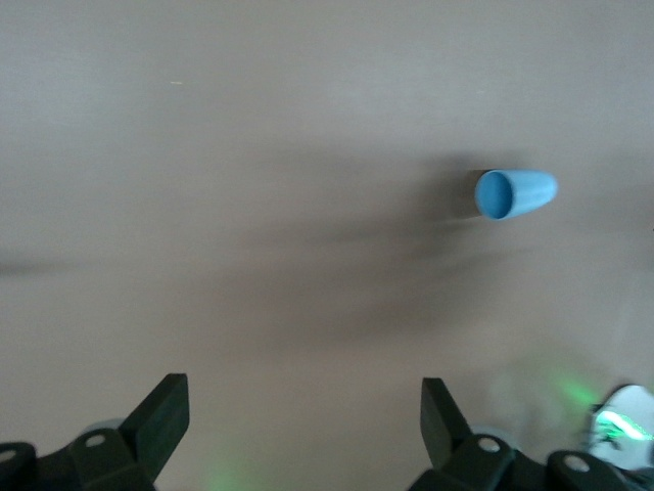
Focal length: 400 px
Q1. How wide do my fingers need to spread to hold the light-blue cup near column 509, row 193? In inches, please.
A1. 2.7 inches

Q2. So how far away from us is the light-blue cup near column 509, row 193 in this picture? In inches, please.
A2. 24.6 inches

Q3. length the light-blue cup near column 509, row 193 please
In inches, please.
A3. 5.1 inches

